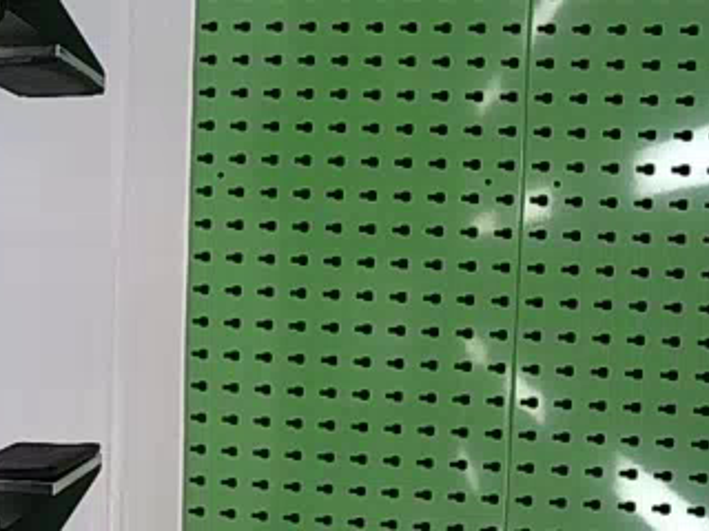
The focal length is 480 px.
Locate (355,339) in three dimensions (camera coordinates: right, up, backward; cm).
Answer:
(0.1, -11.1, -71.6)

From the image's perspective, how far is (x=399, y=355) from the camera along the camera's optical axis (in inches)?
27.96

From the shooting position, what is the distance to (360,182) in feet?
2.361

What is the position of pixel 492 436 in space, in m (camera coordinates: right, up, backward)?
(0.202, -0.252, -0.704)

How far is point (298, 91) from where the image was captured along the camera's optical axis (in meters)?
0.720

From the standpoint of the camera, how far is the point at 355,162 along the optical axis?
719mm

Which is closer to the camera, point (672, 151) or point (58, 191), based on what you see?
point (58, 191)

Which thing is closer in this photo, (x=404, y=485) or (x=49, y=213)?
(x=49, y=213)

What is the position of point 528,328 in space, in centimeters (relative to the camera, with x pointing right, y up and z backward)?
(24.8, -9.1, -69.3)

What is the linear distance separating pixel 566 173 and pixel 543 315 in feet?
0.666

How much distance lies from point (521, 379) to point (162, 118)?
61.9 cm

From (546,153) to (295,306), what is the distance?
427mm

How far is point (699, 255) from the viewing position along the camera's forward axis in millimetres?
661

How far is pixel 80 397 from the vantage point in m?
0.479

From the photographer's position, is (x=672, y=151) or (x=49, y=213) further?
(x=672, y=151)

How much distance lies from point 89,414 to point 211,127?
448 mm

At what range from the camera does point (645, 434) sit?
2.224 feet

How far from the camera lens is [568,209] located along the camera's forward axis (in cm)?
67.9

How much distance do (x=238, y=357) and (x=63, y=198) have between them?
36.4 cm

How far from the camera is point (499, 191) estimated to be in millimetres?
709

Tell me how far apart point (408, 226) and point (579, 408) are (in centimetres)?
35.5
